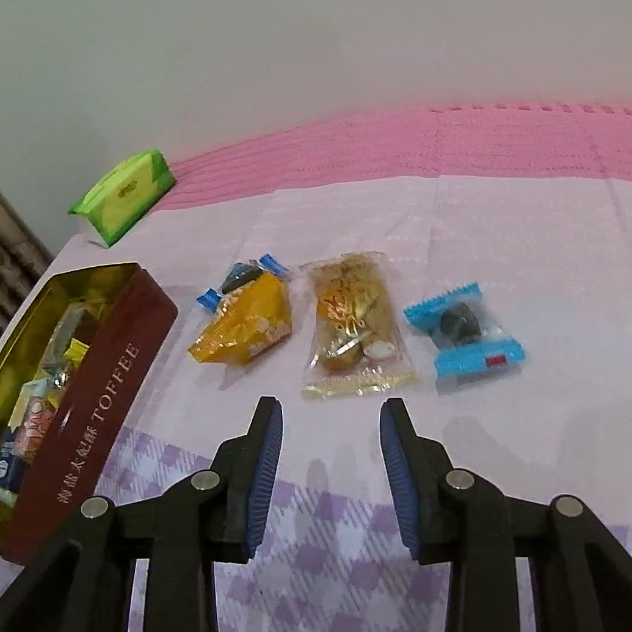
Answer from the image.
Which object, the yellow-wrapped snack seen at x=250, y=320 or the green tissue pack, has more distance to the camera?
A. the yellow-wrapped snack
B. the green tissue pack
B. the green tissue pack
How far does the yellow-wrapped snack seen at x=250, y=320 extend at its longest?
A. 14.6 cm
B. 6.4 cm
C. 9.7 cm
B. 6.4 cm
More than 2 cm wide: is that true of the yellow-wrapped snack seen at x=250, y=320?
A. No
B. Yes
B. Yes
